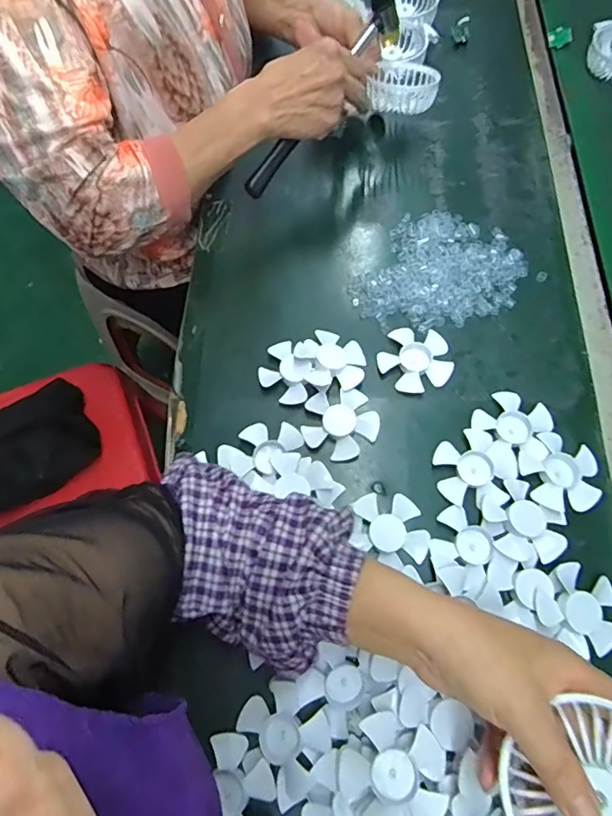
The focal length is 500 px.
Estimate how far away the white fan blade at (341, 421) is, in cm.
46.5
